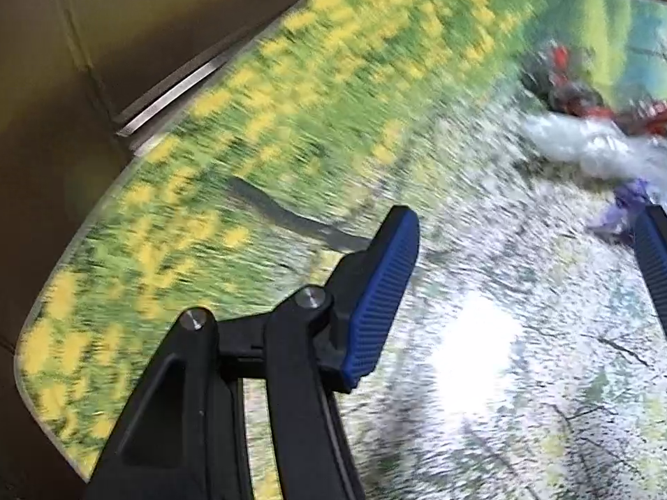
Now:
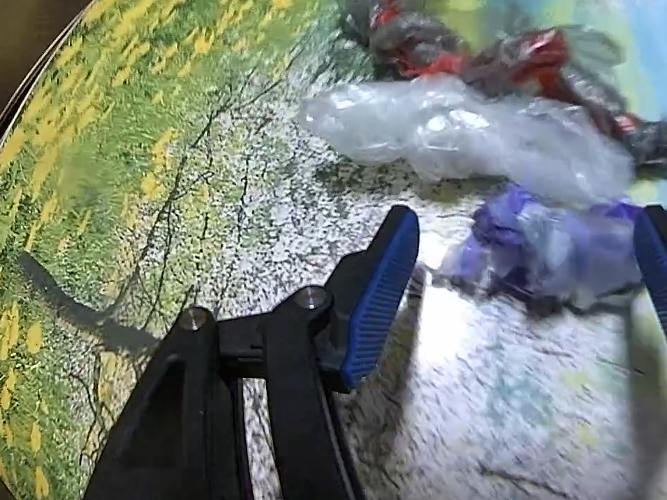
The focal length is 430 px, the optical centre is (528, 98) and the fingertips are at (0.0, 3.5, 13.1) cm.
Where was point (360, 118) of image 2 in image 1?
[555, 131]
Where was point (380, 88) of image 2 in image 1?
[564, 117]
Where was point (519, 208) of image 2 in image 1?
[645, 186]
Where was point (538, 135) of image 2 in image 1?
[656, 155]
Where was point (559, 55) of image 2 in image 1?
out of view
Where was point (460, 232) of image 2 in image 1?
[602, 206]
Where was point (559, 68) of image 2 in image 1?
out of view
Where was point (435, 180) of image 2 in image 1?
[592, 175]
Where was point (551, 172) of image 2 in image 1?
[662, 175]
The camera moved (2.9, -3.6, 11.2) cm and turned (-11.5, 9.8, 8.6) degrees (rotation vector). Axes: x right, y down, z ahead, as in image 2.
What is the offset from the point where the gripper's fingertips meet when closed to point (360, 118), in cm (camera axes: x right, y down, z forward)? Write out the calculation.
Same point in image 1: (555, 131)
Lens distortion: too large to triangulate
Estimated depth ≈ 13.5 cm
Right of the camera ≈ -5.6 cm
Down from the camera ≈ 0.6 cm
From the fingertips = (right, down, depth) - fingertips = (-5.6, 0.6, 13.5) - (0.0, 3.5, 13.1) = (-5.6, -2.9, 0.4) cm
Between the fingers? no
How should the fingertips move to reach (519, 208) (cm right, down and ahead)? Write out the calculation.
Same point in image 1: (645, 186)
Lens distortion: small
Without the rotation = (645, 186) rotated by (11.5, -9.8, -8.6) degrees = (572, 85)
Parallax in y = 85 - 208 = -123 px
Pixels from centre = 85 - 98 = -13 px
Depth = (focal length × move down - pixels from centre × move ahead) / parallax = (430 × (-3.6) - (-13) × 11.2) / (-123) = (-1548 - (-145.6)) / (-123) = -1402.4 / (-123) = 11.4 cm
Right of the camera = (x - centre x) × depth / focal length = (519 - 528) × 11.4 / 430 = -0.2 cm
Down from the camera = (y - centre y) × depth / focal length = (208 - 98) × 11.4 / 430 = 2.9 cm
From the fingertips = (right, down, depth) - fingertips = (-0.2, 2.9, 11.4) - (0.0, 3.5, 13.1) = (-0.2, -0.6, -1.7) cm
Between the fingers? yes
